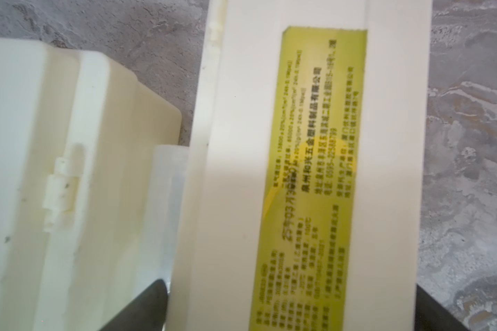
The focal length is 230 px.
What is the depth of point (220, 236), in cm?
7.9
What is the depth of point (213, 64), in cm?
8.5
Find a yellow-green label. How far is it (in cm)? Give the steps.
Location: (296, 323)
Edge pixels: (264, 197), (352, 204)
Span in the image = √((352 − 264)² + (204 − 197)²) = 88 px
True span ≈ 2.9 cm
Distance from the camera = focal length × true span / span in the image = 230 × 2.9 / 88 = 7.6 cm
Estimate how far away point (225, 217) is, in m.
0.080
